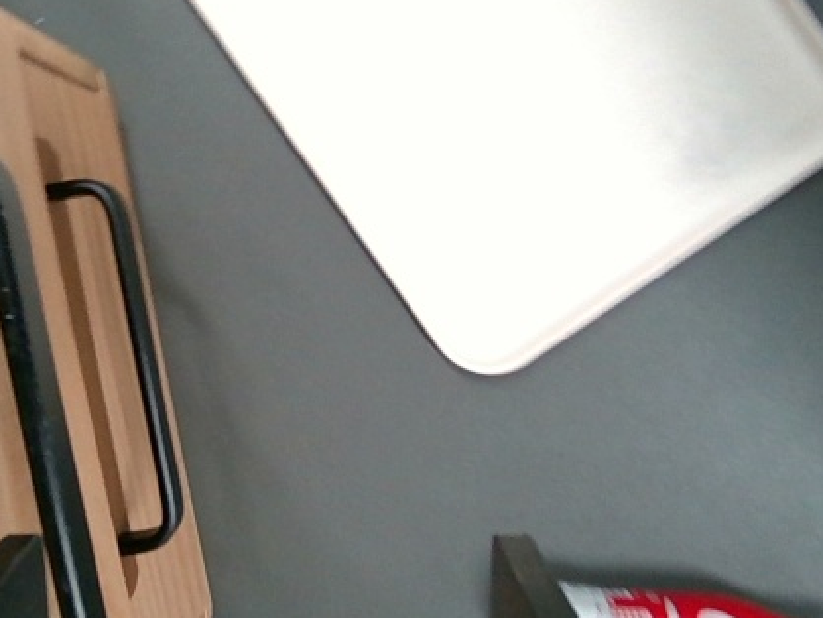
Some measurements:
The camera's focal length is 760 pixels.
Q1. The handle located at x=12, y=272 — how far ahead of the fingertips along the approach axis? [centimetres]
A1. 6.5 centimetres

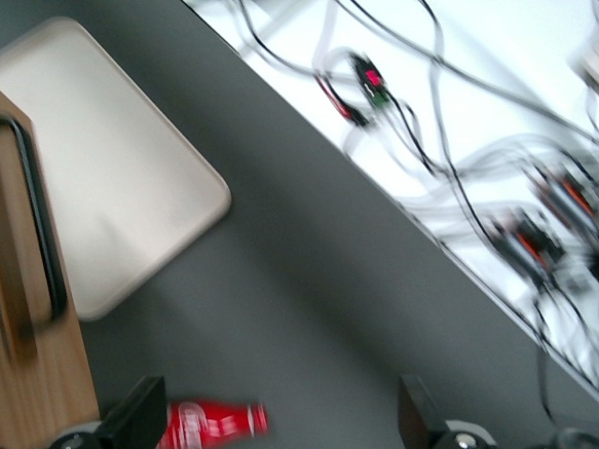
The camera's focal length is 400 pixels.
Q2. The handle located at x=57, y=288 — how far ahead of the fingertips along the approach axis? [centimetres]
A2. 13.0 centimetres

